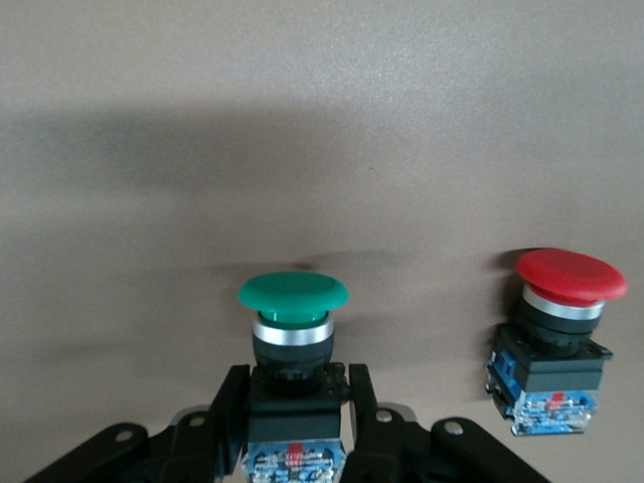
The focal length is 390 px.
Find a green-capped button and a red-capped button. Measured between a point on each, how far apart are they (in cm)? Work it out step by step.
Green-capped button: at (296, 299), depth: about 12.9 cm
Red-capped button: at (567, 277), depth: about 14.5 cm
Gap in the image plane: about 10.0 cm
Depth gap = 14.5 - 12.9 = 1.6 cm
Total distance = sqrt(gap in the image plane^2 + depth gap^2) = sqrt(10.0^2 + 1.6^2) = 10.1 cm
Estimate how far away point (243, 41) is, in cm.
13.4
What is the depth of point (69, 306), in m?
0.162
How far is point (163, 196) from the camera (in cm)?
15.0
